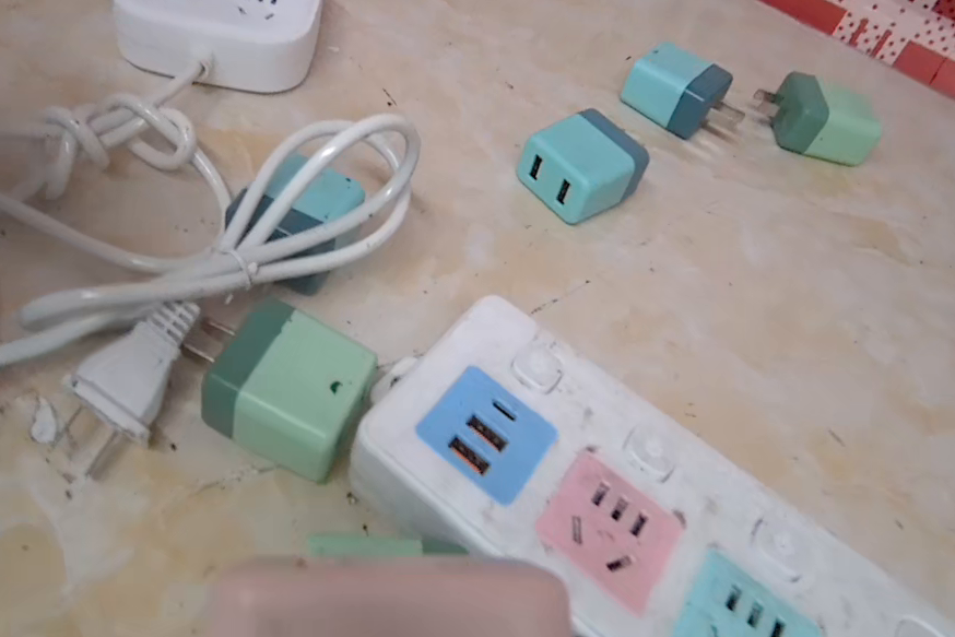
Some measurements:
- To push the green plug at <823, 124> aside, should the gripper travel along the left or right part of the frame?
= right
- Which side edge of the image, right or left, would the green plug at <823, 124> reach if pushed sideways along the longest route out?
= left
